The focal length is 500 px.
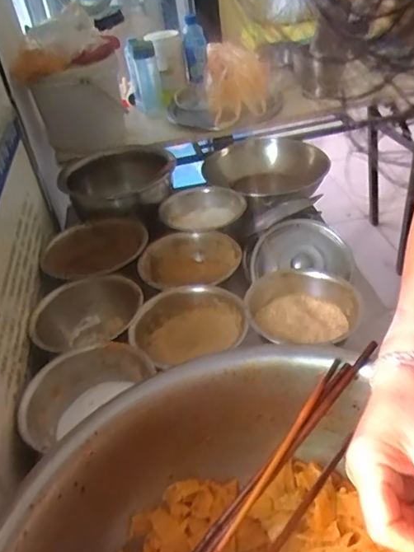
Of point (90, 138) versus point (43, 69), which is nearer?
point (43, 69)

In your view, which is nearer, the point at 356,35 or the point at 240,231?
the point at 240,231

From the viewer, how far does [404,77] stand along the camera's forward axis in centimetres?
147.5

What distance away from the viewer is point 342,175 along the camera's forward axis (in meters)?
2.216

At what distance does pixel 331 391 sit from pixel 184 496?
22.0cm

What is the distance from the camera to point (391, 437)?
31.5 centimetres

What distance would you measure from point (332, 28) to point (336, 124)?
0.273m

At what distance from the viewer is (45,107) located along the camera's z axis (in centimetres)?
123.4

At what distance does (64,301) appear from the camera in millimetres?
904

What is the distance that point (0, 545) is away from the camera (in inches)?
18.38

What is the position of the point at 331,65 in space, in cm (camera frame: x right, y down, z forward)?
(35.1, -59.6, 139.0)

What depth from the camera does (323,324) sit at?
81.4cm

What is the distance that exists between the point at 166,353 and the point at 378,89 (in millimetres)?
1106

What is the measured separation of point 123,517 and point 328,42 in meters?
1.305

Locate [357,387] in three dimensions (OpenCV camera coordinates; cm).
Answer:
(17.8, 13.2, 59.4)

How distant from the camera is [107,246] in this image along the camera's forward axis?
1.088 metres

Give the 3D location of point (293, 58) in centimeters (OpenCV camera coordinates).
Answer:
(24.7, -62.4, 141.0)

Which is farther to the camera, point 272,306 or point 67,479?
point 272,306

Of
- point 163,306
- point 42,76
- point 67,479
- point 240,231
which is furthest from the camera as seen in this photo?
point 42,76

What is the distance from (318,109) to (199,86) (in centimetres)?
35.8

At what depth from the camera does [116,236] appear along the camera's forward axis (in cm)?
109.5

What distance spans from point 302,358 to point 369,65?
1.152m

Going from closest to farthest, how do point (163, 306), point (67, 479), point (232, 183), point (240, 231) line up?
point (67, 479) < point (163, 306) < point (240, 231) < point (232, 183)
